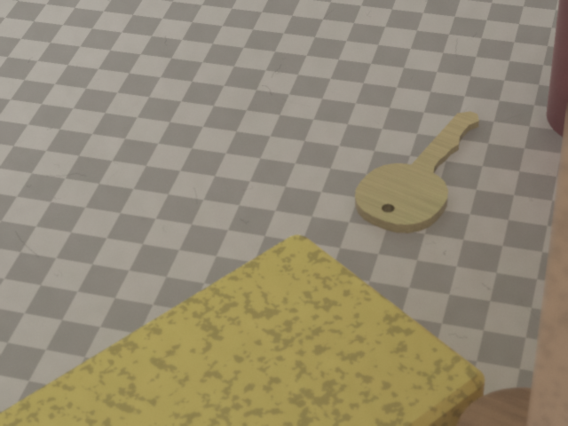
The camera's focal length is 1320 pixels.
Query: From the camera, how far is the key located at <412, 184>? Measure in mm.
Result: 403
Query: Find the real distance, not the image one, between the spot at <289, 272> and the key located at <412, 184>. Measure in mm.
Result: 80
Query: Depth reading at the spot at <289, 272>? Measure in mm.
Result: 337
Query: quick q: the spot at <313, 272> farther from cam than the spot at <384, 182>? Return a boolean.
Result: false
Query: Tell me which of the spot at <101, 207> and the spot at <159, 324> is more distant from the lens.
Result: spot at <101, 207>
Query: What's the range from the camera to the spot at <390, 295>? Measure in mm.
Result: 373
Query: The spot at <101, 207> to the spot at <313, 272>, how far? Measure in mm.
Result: 97
